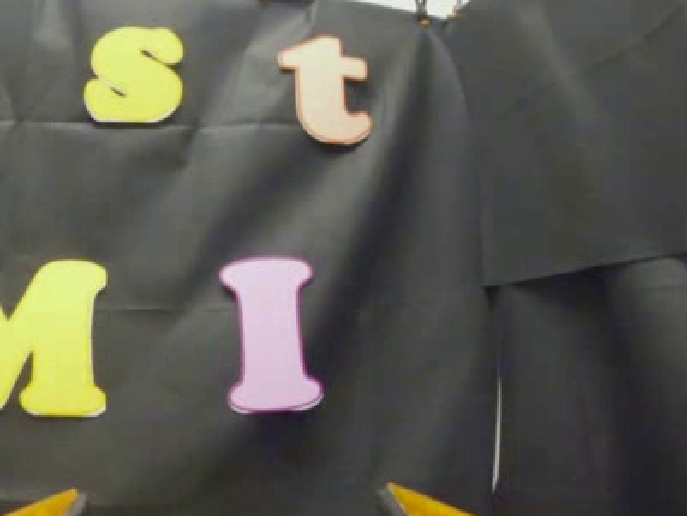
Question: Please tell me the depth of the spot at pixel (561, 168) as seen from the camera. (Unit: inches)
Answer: Depth: 36.4 in.

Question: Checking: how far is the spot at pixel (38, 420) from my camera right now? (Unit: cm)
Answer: Close to 78.8 cm.

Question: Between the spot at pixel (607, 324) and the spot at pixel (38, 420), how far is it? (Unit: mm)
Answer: Estimated: 951 mm.

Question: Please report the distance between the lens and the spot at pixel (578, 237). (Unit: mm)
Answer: Estimated at 876 mm.

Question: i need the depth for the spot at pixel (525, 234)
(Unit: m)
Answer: It's roughly 0.999 m from the lens.

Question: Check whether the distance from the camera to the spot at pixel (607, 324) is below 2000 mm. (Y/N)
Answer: Y

